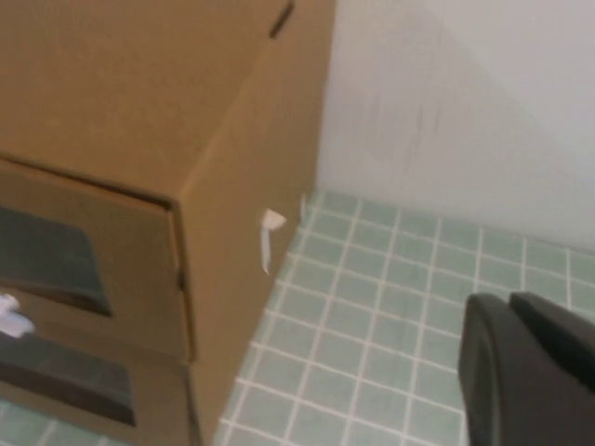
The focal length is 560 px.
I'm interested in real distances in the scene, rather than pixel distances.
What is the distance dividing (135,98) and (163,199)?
0.304ft

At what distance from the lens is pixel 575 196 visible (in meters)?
0.621

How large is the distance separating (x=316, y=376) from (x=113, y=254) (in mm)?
290

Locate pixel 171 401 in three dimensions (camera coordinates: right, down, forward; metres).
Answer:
(-0.087, 0.128, 0.416)

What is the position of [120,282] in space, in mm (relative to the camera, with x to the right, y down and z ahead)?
(-99, 31, 330)

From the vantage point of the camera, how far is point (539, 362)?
7.6 centimetres

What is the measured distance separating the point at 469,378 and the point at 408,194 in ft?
1.930

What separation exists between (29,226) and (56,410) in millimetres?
236

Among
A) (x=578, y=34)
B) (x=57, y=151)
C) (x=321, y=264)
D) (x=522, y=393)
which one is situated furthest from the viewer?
(x=321, y=264)

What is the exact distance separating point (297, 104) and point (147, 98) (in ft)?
0.609

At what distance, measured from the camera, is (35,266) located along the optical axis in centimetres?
34.8

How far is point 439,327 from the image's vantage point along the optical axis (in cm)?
59.1

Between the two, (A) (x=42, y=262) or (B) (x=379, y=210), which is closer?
(A) (x=42, y=262)

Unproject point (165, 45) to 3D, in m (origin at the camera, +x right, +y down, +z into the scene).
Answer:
(-0.087, -0.129, 0.394)

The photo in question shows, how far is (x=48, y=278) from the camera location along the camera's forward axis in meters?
0.353

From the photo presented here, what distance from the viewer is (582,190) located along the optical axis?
613mm

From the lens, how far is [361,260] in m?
0.652

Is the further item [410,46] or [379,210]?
[379,210]

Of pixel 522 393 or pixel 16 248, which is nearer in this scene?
pixel 522 393

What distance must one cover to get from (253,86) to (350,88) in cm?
25.0

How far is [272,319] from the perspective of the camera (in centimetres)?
58.9

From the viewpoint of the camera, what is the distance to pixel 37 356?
43.8cm

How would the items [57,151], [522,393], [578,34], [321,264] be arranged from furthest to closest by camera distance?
[321,264], [578,34], [57,151], [522,393]
